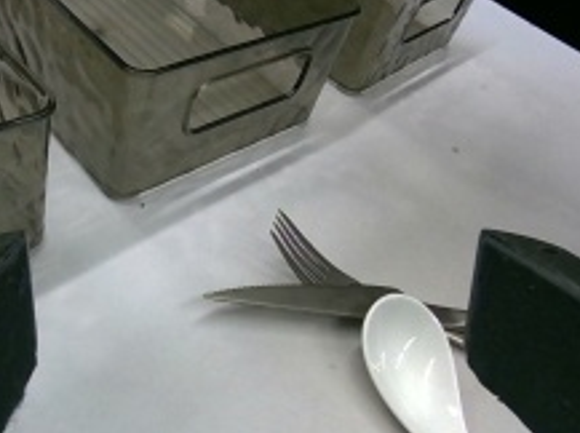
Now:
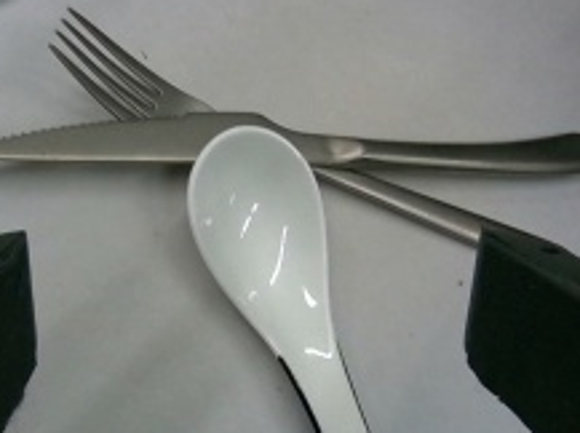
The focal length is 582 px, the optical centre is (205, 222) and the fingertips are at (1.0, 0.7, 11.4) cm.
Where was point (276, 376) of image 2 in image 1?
out of view
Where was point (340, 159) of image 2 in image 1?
[457, 325]
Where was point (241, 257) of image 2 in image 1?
[399, 385]
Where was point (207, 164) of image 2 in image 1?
[374, 316]
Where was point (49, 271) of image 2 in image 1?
[261, 383]
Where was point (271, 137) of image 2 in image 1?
[414, 302]
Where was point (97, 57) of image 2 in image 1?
[293, 242]
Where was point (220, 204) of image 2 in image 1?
[383, 344]
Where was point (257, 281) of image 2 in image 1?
[412, 404]
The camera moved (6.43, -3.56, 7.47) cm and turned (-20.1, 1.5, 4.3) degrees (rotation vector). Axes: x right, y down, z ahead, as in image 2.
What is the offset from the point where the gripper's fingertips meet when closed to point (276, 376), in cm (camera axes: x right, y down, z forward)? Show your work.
In image 1: out of view, so can't triangulate
Estimated depth ≈ 17.2 cm
Right of the camera = (x - centre x) × depth / focal length = (276 - 205) × 17.2 / 582 = 2.1 cm
Down from the camera = (y - centre y) × depth / focal length = (376 - 222) × 17.2 / 582 = 4.6 cm
Offset = (right, down, depth) - fingertips = (2.1, 4.6, 17.2) - (1.0, 0.7, 11.4) = (1.1, 3.9, 5.8) cm
Would the fingertips close on that exact spot? no
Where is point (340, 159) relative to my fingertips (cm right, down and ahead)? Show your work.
In image 1: (457, 325)
Lens distortion: small
Corrected for the turn = (457, 325) rotated by (20.1, -1.5, -4.3) degrees = (440, 100)
Disparity in x = 440 - 340 = 100 px
Pixels from centre = 440 - 205 = 235 px
Depth = (focal length × move right - pixels from centre × move ahead) / disparity = (582 × 6.43 - 235 × 7.47) / 100 = (3742.26 - 1755.45) / 100 = 1986.81 / 100 = 19.9 cm
Right of the camera = (x - centre x) × depth / focal length = (340 - 205) × 19.9 / 582 = 4.6 cm
Down from the camera = (y - centre y) × depth / focal length = (159 - 222) × 19.9 / 582 = -2.2 cm
Offset = (right, down, depth) - fingertips = (4.6, -2.2, 19.9) - (1.0, 0.7, 11.4) = (3.6, -2.9, 8.5) cm
Would the fingertips close on that exact spot? no
